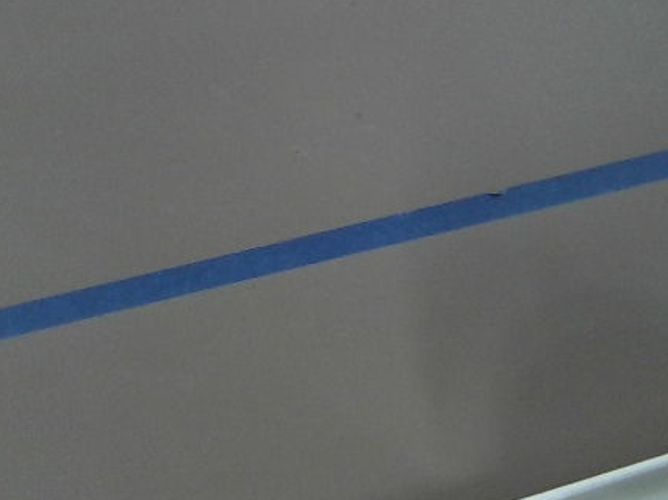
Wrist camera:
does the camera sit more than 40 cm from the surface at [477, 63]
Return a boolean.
False

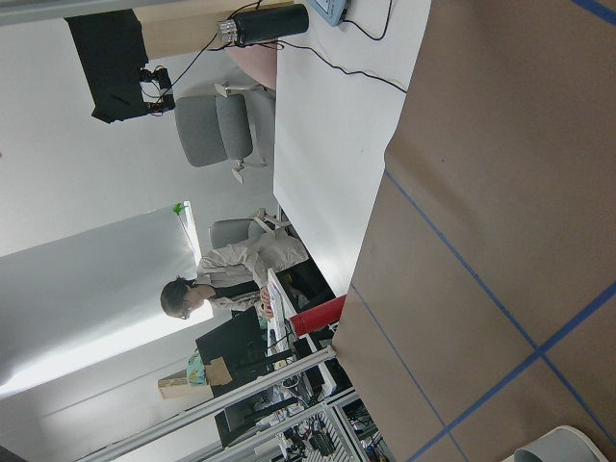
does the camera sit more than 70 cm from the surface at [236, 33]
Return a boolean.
True

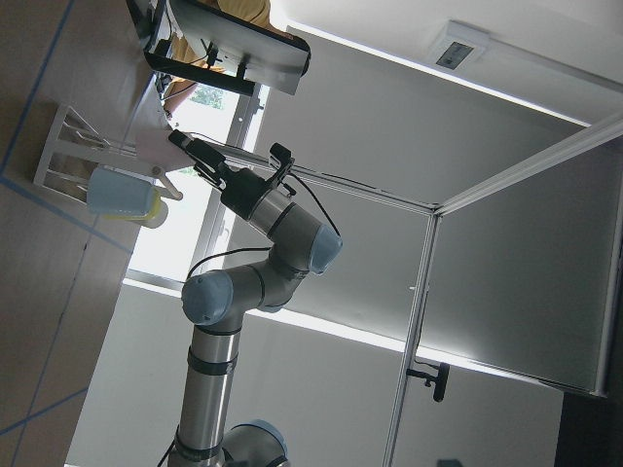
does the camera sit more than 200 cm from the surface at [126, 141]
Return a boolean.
False

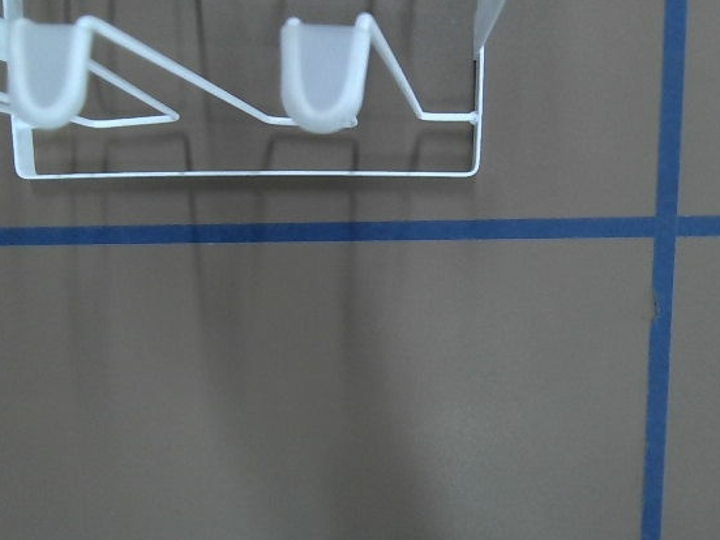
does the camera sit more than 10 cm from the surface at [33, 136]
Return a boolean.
True

